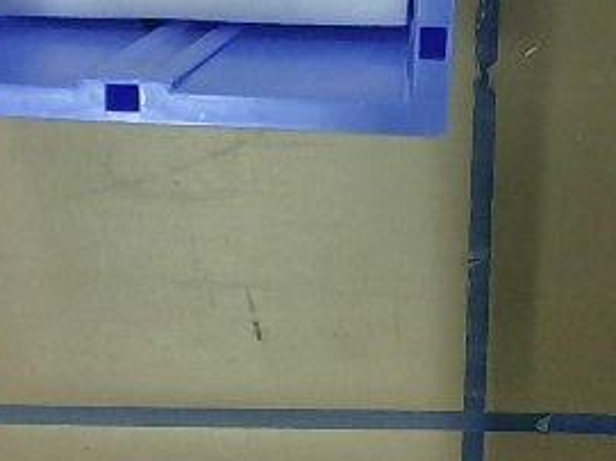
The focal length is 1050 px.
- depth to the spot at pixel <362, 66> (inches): 14.9
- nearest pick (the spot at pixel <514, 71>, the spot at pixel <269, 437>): spot at pixel <514, 71>
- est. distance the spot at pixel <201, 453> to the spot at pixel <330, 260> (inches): 4.7
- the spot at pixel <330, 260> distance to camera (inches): 19.3
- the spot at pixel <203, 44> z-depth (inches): 15.8
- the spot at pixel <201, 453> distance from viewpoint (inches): 20.9
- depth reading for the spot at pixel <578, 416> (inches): 19.8
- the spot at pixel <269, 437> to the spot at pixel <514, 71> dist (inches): 8.4
